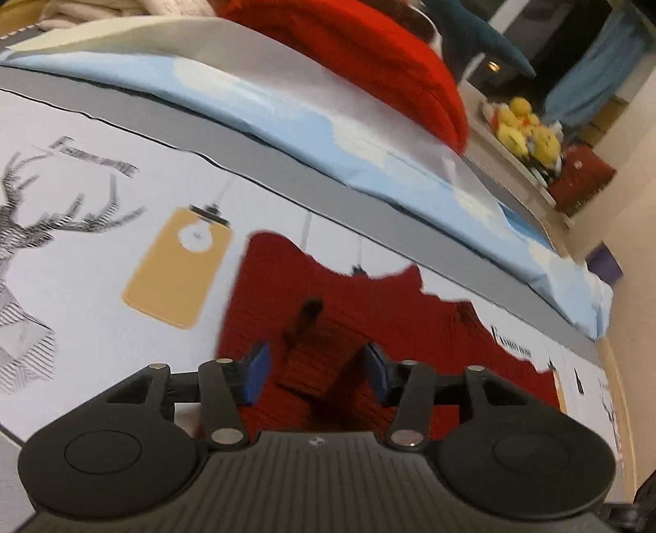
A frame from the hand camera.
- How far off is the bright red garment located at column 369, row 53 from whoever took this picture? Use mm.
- about 433 millimeters
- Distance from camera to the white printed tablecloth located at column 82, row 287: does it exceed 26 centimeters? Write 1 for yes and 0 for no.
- 0
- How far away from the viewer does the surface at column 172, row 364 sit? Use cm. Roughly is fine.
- about 18 centimeters
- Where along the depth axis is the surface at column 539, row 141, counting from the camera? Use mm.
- about 999 millimeters
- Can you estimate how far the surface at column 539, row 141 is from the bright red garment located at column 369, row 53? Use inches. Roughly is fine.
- about 42 inches
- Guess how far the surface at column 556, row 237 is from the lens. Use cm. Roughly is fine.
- about 114 centimeters
